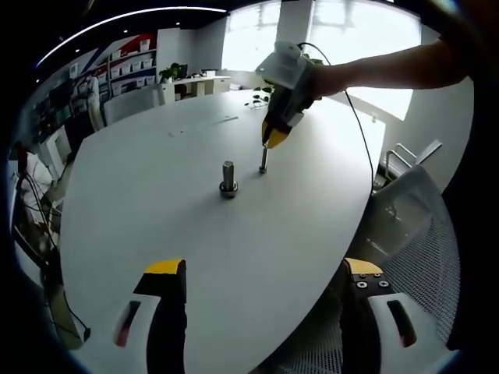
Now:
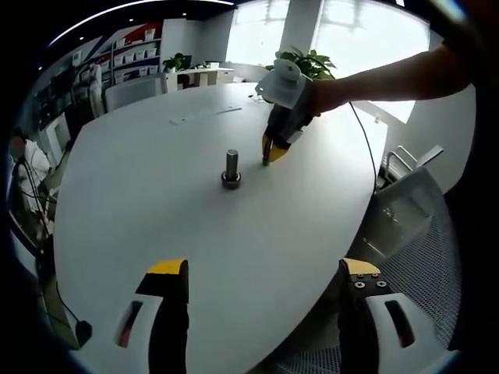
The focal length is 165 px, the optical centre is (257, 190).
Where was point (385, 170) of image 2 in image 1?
[385, 168]
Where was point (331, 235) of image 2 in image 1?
[328, 239]
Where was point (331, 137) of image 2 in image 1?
[328, 141]
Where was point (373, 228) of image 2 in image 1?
[371, 229]
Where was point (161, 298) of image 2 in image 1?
[158, 298]
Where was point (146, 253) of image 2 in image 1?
[151, 262]
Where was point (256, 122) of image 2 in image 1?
[253, 130]
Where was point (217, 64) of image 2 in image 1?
[213, 72]
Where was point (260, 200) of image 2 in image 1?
[257, 208]
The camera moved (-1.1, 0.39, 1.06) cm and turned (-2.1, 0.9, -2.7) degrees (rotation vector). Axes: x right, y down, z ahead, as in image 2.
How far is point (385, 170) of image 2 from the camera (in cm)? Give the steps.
In image 1: (385, 168)
Lens distortion: too large to triangulate
Depth by eye ≈ 114.5 cm
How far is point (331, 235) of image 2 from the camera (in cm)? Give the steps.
In image 1: (328, 239)
Lens distortion: too large to triangulate
Depth by eye ≈ 24.3 cm
